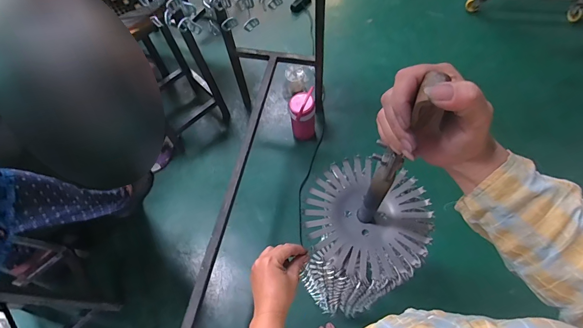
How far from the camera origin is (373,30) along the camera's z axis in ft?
5.618

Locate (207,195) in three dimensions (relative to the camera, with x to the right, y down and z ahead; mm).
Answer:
(-366, 138, 1394)

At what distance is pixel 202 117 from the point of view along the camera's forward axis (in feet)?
5.121

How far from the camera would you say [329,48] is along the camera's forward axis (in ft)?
5.948

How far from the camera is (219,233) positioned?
3.173ft

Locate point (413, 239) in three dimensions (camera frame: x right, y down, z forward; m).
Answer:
(0.195, 0.121, 0.510)

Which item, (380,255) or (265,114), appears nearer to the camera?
(380,255)

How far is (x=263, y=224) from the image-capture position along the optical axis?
4.413ft

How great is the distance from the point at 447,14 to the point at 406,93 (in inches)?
71.43

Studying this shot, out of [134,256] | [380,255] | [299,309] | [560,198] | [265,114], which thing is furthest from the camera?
[265,114]

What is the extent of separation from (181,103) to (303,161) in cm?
73.6

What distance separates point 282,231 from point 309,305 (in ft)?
0.935

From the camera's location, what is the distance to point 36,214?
0.863 metres

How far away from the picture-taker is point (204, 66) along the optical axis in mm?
1309

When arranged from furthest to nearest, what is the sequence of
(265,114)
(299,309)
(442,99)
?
1. (265,114)
2. (299,309)
3. (442,99)

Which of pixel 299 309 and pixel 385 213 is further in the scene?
pixel 299 309

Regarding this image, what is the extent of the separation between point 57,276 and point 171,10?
1.115m

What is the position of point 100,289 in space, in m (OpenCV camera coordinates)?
(-0.760, 0.499, 1.273)

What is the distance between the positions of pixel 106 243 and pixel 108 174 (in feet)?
1.457

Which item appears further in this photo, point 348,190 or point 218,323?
point 218,323

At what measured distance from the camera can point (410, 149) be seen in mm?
268

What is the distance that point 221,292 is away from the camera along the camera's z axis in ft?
3.956

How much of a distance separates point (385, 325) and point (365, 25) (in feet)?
5.411
